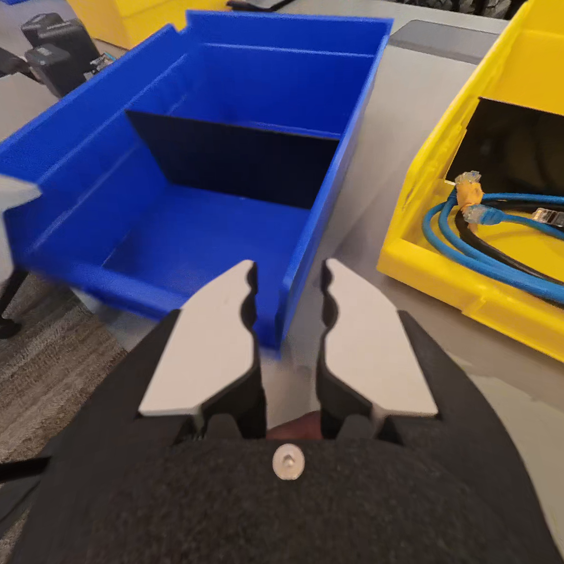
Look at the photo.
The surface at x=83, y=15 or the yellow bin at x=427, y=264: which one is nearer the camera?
The yellow bin at x=427, y=264.
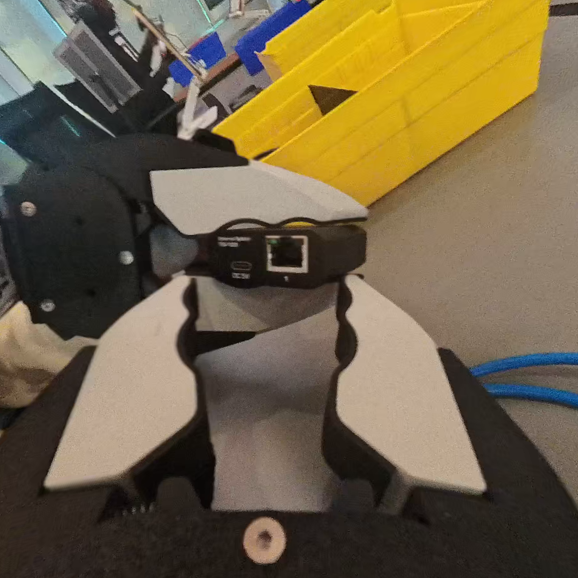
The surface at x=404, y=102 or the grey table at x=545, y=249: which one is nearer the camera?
The grey table at x=545, y=249.
